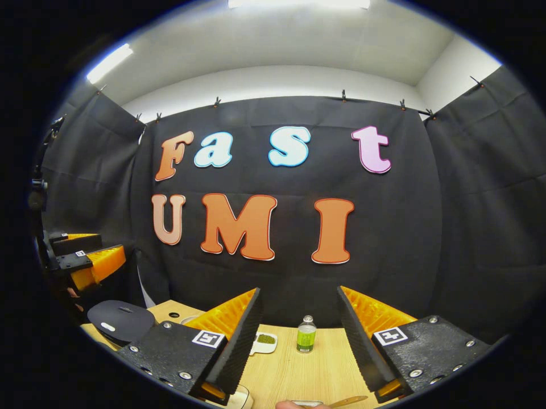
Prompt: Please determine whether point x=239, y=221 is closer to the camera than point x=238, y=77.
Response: Yes

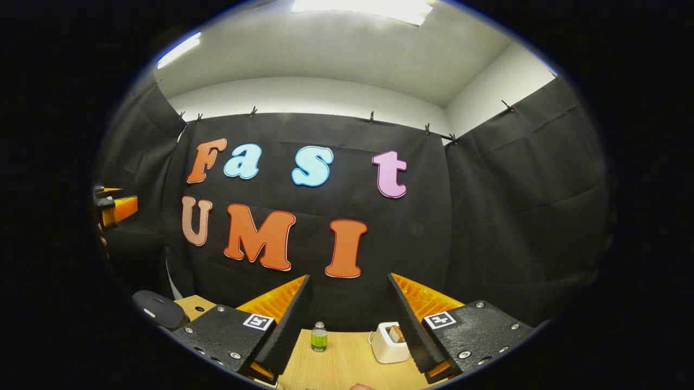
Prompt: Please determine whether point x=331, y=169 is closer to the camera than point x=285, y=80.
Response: Yes

